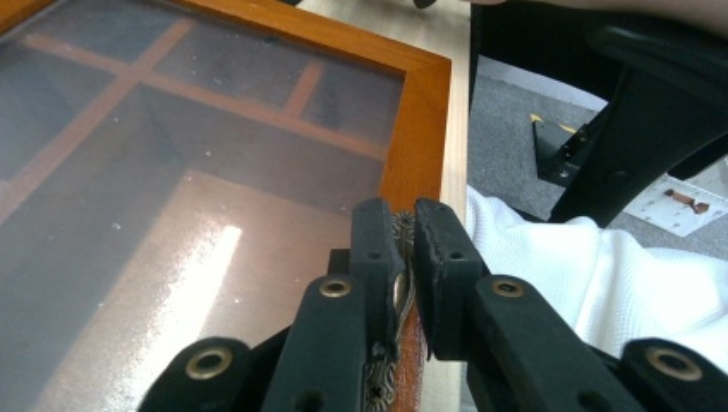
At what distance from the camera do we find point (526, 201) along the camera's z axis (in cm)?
127.2

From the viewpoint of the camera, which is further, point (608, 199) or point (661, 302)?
point (608, 199)

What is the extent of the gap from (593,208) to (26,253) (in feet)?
1.595

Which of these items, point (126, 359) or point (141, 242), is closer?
point (126, 359)

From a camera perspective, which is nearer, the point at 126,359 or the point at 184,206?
the point at 126,359

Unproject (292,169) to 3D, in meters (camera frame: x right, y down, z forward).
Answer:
(-0.034, -0.017, 0.179)

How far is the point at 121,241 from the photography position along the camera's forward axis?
0.479 ft

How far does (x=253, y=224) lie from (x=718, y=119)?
384mm

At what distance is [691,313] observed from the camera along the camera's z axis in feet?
0.778

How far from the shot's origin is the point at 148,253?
0.146 metres

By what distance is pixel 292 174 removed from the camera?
0.584 feet

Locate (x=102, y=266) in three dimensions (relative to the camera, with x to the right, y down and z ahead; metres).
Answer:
(-0.096, 0.023, 0.137)

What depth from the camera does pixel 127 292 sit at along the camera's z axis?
5.23 inches

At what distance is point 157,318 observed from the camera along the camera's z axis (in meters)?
0.129

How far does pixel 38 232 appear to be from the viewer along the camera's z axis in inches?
5.48

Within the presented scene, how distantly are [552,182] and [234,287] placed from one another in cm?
142.7

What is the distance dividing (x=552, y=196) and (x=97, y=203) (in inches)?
55.24
